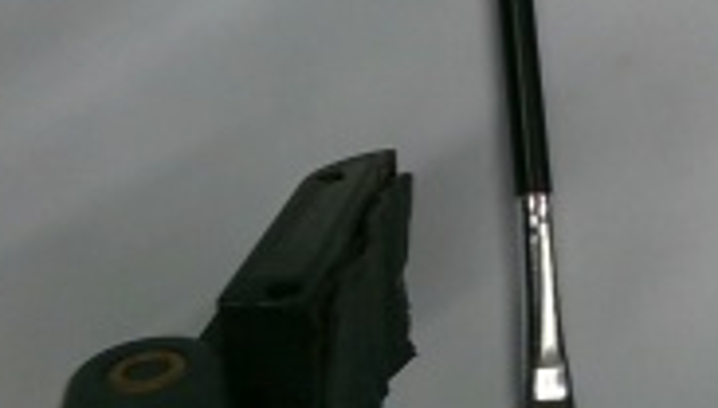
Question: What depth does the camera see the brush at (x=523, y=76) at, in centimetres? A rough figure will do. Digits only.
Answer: 17

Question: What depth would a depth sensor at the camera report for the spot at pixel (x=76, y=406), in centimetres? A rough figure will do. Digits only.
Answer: 7

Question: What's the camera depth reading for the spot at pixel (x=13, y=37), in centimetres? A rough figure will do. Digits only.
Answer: 18

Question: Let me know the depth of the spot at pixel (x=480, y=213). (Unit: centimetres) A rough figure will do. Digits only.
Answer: 17

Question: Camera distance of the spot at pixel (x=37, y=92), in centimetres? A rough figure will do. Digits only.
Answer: 18

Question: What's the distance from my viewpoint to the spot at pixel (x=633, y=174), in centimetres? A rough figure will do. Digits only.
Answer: 17

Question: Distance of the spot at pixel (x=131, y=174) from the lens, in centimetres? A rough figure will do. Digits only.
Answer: 18

